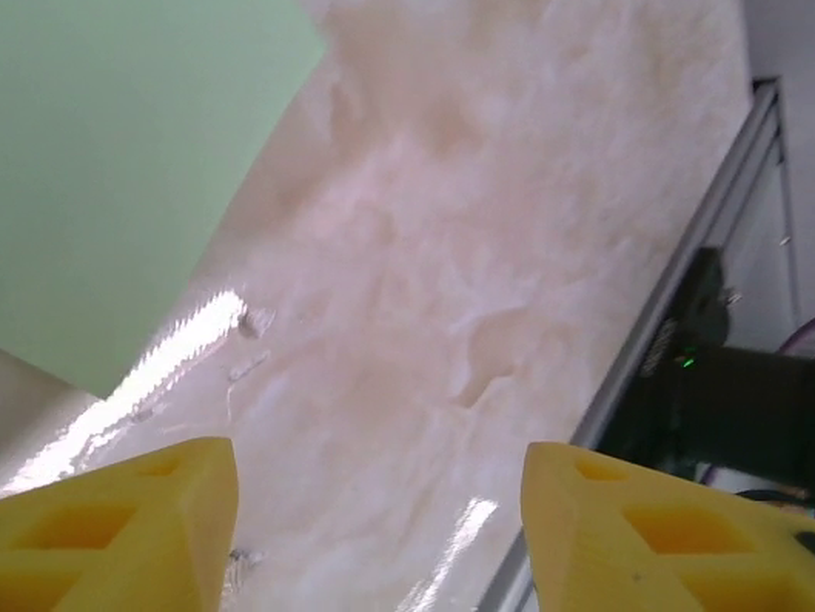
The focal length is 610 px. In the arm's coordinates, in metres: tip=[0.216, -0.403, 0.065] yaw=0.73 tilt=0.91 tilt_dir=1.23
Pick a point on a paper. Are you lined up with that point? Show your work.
Paper: pixel (79, 104)
Where the gripper would land, going straight down: (195, 396)
Error right in the picture ≈ -0.022 m
Error up in the picture ≈ 0.059 m
Picture right, in the arm's axes = (cos(yaw), sin(yaw)) = (cos(0.73), sin(0.73)) = (0.745, 0.667)
Picture up, in the arm's axes = (-sin(yaw), cos(yaw)) = (-0.667, 0.745)
Move = error right · picture right + error up · picture up = -0.022 · (0.745, 0.667) + 0.059 · (-0.667, 0.745) = (-0.056, 0.029) m
Target = tip + move = (0.216, -0.403) + (-0.056, 0.029) = (0.160, -0.374) m
Distance to move = √((-0.056)² + 0.029²) = 0.063 m
Lined up (within 0.02 m)? 0.063 ≥ 0.02, so no
